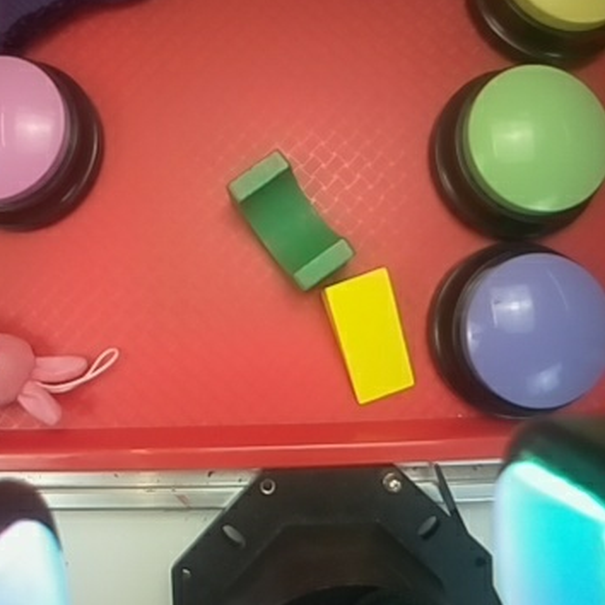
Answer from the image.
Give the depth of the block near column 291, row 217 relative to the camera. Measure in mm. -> roughly 270 mm
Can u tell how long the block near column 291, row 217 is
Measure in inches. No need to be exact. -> roughly 2 in
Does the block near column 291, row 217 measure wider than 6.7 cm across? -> no
